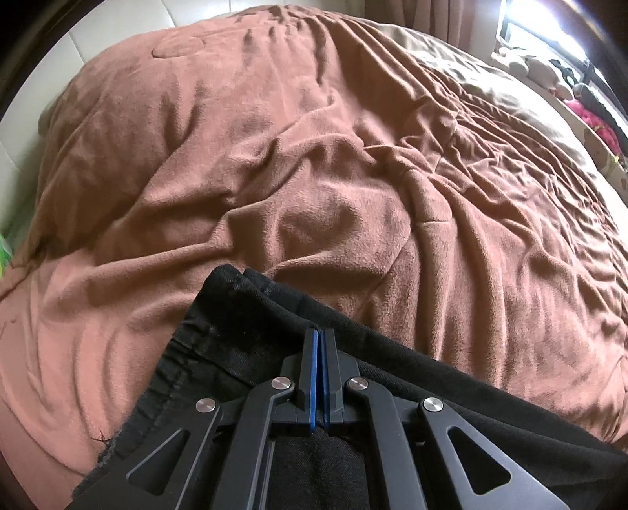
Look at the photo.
distant one of pixel column 516, row 323, the brown blanket seen at column 314, row 157 ... brown blanket seen at column 314, row 157
distance camera to pixel column 493, row 143 (cm) ... 25
less depth (pixel column 313, row 407 vs pixel column 344, row 88) ... pixel column 313, row 407
pixel column 234, row 78 depth value (cm) ... 15
pixel column 305, row 464 depth (from camera) (cm) ... 9
distance camera to pixel column 484, row 130 (cm) ... 26
pixel column 313, row 407 to the brown blanket seen at column 314, row 157 straight line (cm) ... 16
3D dist pixel column 344, row 88 to pixel column 493, row 143 (cm) ... 23
